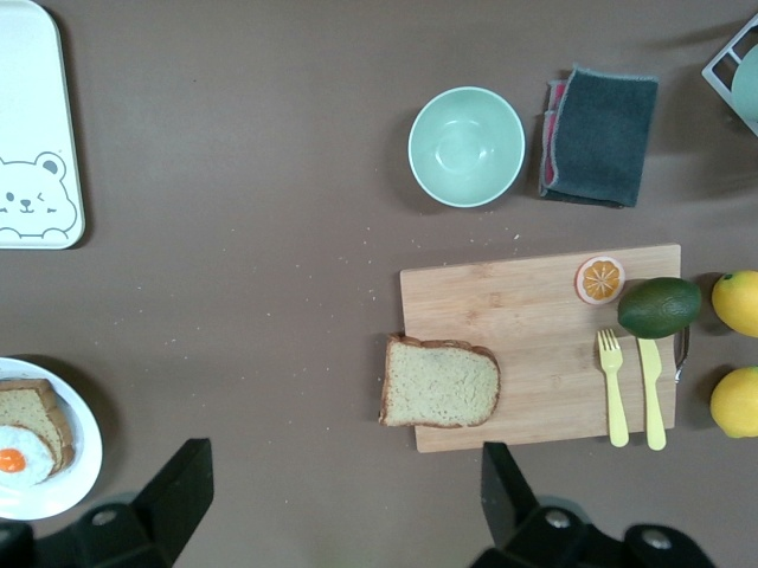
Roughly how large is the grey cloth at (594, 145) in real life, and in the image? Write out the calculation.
Physical span ≈ 14.1 cm
Endpoints: (587, 202), (605, 73)
Span in the image = √((605 - 587)² + (202 - 73)²) = 130 px
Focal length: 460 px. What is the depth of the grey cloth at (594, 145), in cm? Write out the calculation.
Depth = focal length · physical span / span in the image = 460 · 14.1 / 130 = 49.9 cm
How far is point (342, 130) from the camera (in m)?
0.52
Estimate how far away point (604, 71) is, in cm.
50.8
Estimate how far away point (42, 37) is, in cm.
50.1
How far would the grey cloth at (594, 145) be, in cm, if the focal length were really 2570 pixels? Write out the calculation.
Depth = focal length · physical span / span in the image = 2570 · 14.1 / 130 = 278.7 cm
